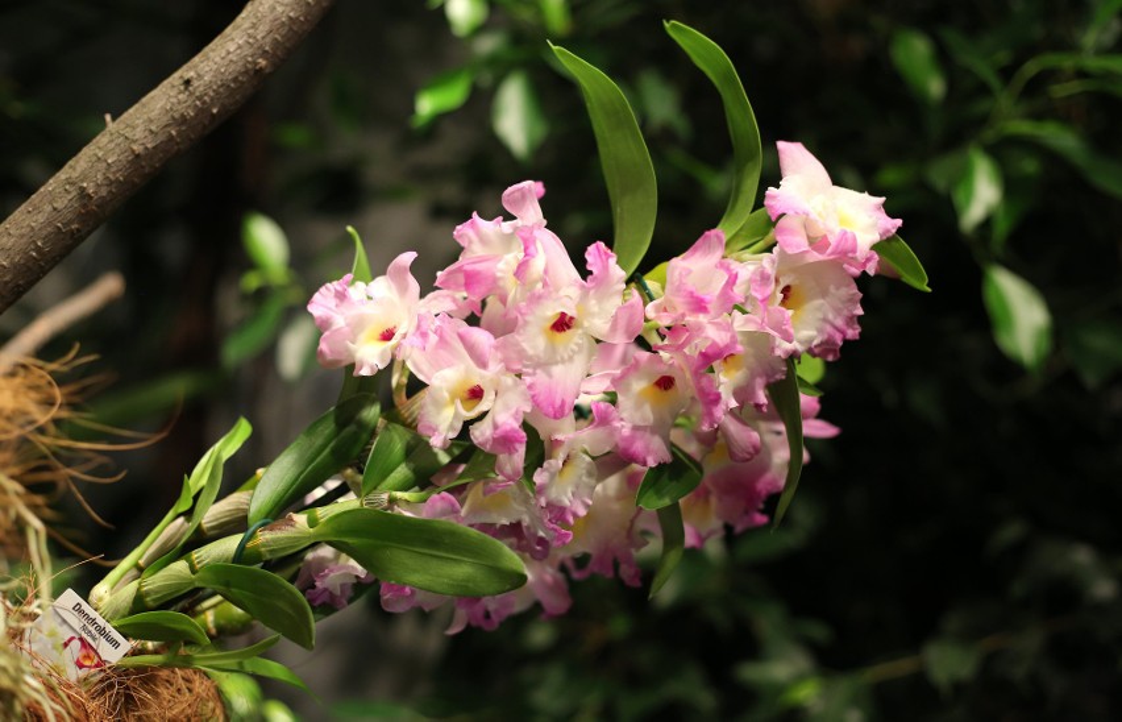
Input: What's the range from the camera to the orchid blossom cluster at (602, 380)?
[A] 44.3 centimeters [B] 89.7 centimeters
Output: [B] 89.7 centimeters
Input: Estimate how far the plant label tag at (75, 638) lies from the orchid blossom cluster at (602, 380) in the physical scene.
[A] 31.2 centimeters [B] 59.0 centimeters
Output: [A] 31.2 centimeters
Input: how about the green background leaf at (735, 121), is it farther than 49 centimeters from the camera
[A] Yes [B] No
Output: [A] Yes
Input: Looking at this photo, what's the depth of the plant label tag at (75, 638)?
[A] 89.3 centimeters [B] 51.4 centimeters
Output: [A] 89.3 centimeters
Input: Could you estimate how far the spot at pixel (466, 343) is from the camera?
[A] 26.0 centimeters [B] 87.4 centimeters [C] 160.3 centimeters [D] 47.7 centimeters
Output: [B] 87.4 centimeters
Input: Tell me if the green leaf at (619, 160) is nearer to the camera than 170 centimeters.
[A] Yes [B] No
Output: [A] Yes
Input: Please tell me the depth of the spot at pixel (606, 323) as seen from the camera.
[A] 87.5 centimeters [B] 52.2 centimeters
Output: [A] 87.5 centimeters
